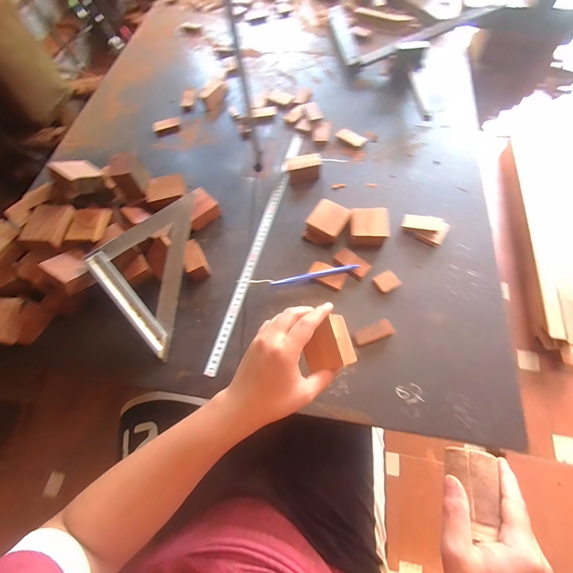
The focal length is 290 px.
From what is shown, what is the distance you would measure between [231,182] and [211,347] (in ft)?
1.07

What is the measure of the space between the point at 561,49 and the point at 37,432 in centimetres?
251.6

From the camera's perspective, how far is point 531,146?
5.265 feet

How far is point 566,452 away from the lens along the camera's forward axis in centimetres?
106.2

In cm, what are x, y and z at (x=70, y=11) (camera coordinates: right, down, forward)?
(-102.0, -129.9, 138.6)

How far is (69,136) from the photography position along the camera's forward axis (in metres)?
0.65

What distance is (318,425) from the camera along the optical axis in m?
0.52

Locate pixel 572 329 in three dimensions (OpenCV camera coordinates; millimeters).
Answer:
(1131, 171, 1159)

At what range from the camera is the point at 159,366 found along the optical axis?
1.389 ft

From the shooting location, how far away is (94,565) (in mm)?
300

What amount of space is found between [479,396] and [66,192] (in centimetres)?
67.1

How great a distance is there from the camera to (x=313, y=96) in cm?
65.3

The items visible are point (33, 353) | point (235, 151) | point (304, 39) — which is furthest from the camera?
point (33, 353)

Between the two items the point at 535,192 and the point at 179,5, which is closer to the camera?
the point at 179,5

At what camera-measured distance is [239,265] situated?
0.48m

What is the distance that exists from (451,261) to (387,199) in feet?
0.51

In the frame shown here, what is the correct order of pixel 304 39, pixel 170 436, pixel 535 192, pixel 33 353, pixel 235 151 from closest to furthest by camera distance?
pixel 170 436, pixel 235 151, pixel 304 39, pixel 33 353, pixel 535 192

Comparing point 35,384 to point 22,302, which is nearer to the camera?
point 22,302

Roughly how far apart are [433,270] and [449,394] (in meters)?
0.18

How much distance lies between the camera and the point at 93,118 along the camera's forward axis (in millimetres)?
684

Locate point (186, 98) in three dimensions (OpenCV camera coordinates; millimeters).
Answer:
(-226, -423, 659)

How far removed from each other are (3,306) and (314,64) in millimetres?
795

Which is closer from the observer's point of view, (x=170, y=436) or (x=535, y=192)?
(x=170, y=436)
